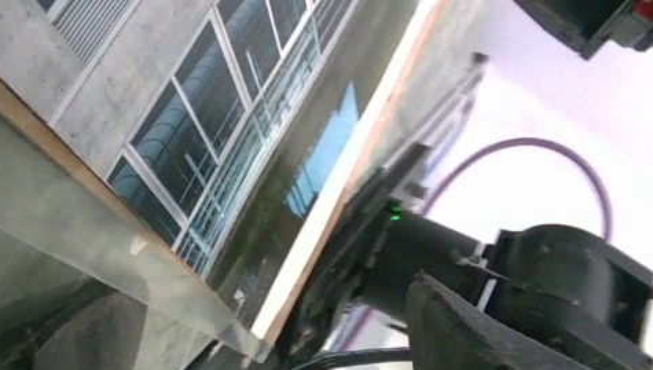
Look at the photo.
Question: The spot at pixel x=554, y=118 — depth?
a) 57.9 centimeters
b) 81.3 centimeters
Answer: a

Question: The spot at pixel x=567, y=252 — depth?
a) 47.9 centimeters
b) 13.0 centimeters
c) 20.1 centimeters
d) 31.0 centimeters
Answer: d

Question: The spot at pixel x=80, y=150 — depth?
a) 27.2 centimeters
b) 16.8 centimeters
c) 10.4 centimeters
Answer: c

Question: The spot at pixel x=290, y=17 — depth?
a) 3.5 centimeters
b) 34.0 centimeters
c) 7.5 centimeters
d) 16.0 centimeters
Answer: d

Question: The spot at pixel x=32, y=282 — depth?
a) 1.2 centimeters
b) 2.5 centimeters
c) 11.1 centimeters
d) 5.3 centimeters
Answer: c

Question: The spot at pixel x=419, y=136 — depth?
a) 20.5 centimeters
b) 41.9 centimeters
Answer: b

